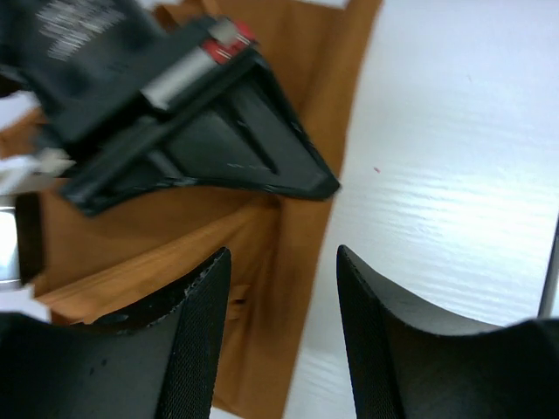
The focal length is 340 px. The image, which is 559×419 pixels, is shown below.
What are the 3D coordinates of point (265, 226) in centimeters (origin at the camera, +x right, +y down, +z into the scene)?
(-1.2, 0.9, 20.7)

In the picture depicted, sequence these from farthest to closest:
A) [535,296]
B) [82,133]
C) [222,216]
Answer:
[222,216], [535,296], [82,133]

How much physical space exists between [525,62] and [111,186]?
21.6cm

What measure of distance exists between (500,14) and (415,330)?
0.670 ft

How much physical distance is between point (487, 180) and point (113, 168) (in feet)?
0.592

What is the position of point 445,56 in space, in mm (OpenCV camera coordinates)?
(92, -88, 193)

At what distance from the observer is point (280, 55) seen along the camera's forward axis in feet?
0.717

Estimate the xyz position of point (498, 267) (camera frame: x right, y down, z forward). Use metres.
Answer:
(0.109, 0.029, 0.173)

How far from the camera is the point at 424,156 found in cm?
18.9

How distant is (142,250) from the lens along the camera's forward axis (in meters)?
0.227

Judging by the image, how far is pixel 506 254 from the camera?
0.566ft

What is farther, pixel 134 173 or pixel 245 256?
pixel 245 256

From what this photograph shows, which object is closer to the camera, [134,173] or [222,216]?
[134,173]

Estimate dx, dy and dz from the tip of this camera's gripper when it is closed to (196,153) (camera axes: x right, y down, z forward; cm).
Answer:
(-3.8, -4.5, 0.4)

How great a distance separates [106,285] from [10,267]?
84 millimetres

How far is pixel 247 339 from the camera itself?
19.9 centimetres

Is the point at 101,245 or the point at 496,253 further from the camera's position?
the point at 101,245

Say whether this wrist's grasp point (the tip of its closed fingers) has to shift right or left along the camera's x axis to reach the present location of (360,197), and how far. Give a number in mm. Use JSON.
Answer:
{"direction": "right", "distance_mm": 45}

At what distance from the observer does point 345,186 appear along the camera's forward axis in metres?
0.199

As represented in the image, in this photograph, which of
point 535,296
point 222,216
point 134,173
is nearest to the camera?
point 134,173

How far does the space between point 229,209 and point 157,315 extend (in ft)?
0.449

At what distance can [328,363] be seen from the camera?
0.189 metres

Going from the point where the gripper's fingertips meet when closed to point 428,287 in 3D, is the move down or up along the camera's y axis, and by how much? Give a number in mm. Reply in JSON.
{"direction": "down", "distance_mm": 22}

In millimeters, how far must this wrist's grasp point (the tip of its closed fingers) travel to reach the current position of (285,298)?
55

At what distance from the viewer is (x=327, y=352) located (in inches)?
7.47

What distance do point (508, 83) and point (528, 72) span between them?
1.1 cm

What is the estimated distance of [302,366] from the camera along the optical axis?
19.2 cm
